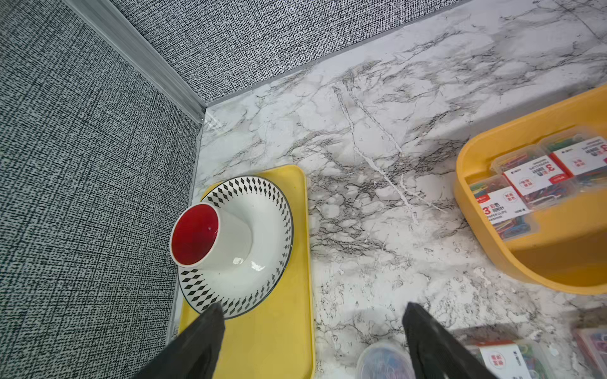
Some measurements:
Operator: So which is further, point (503, 234) or point (438, 153)?
Robot: I'd go with point (438, 153).
Operator: In this picture, how far from the camera is point (549, 275) in m? No need to be exact.
Robot: Close to 0.22 m.
Operator: Taking depth into account, what's the distance between point (271, 215) and point (503, 234) in m? No need to be exact.
Robot: It comes to 0.30 m.
Operator: Point (271, 215) vs point (210, 363): is the first one farther from the camera? True or false?
Robot: true
Operator: the camera and point (154, 197) less than 0.9 m apart? True or false?
Robot: true
